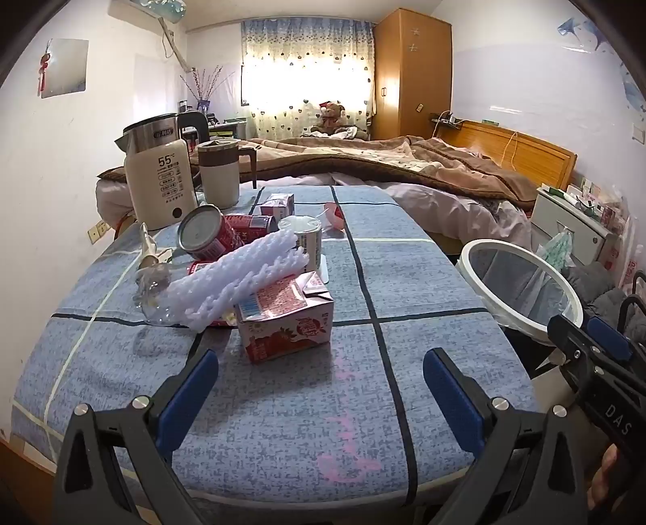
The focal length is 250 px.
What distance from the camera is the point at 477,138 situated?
1.380 meters

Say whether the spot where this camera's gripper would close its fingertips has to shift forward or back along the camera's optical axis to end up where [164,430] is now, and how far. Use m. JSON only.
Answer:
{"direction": "back", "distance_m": 0.073}

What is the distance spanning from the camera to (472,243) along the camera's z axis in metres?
0.359

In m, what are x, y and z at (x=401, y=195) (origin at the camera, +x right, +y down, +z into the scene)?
(0.254, -0.257, 0.710)

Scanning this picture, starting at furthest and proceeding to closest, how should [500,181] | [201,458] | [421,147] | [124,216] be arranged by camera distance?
[421,147]
[500,181]
[124,216]
[201,458]

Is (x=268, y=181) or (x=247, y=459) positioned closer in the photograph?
(x=247, y=459)

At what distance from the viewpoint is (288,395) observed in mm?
163

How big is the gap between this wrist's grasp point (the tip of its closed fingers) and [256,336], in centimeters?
5.9

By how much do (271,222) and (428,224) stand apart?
2.074 feet

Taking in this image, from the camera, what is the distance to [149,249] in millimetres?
241

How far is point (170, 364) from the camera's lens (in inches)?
6.89

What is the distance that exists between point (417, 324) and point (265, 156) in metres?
0.947

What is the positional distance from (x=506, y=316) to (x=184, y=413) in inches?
12.17

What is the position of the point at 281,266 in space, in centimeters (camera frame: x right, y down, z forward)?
(-2.8, -0.9, 18.0)

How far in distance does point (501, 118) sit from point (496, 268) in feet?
5.649

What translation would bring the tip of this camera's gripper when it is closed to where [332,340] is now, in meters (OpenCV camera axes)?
(0.012, 0.018, 0.076)

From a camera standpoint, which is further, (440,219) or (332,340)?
(440,219)

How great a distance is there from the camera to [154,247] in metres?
0.254

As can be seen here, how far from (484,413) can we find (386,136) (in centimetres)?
260.2

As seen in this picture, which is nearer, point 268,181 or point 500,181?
point 268,181

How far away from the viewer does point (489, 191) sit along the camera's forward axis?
780 mm

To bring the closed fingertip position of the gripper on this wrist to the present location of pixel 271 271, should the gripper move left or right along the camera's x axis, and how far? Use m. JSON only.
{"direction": "left", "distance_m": 0.033}

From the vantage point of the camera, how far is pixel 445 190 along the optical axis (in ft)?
2.443

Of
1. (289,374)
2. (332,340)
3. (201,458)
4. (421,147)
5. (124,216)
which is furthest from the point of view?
(421,147)

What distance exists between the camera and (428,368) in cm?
10.3

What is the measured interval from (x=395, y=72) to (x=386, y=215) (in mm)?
2200

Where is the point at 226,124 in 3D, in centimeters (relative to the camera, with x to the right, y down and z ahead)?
(-93.0, -153.4, 201.4)
